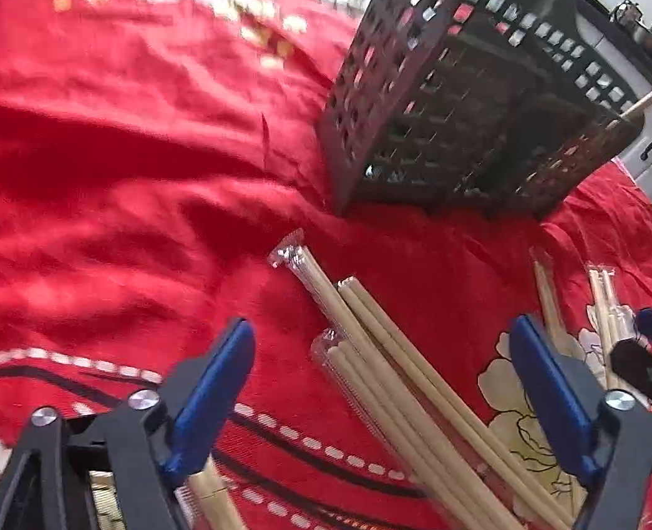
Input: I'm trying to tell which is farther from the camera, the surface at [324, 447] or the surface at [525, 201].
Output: surface at [525, 201]
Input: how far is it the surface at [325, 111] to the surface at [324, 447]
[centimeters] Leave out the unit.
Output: 17.7
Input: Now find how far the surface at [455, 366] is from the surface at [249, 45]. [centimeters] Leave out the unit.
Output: 24.2
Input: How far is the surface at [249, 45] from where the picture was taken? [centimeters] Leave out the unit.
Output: 23.7
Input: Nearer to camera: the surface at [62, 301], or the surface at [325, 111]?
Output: surface at [62, 301]
